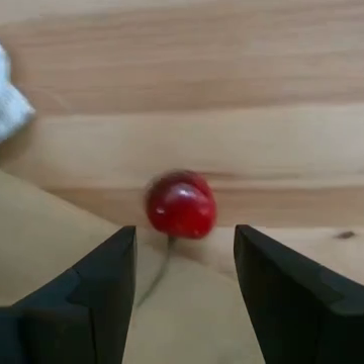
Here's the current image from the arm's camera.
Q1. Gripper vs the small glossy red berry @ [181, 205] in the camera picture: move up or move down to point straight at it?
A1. up

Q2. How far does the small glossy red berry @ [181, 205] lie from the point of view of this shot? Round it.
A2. 11 cm

